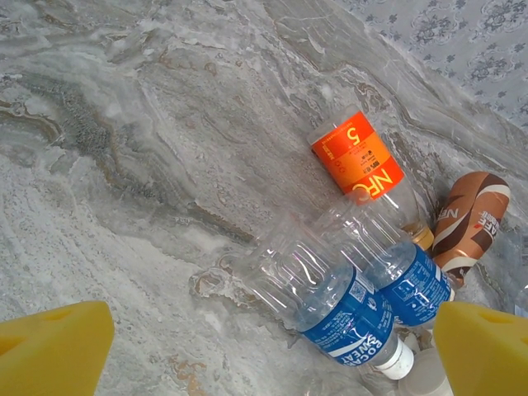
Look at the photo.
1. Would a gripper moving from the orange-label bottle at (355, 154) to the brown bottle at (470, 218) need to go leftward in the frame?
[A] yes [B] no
B
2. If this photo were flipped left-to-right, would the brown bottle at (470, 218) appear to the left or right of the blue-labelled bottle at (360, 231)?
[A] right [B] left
B
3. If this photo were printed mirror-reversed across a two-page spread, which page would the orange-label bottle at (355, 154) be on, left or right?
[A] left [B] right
A
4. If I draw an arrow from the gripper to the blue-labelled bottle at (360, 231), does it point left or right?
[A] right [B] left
A
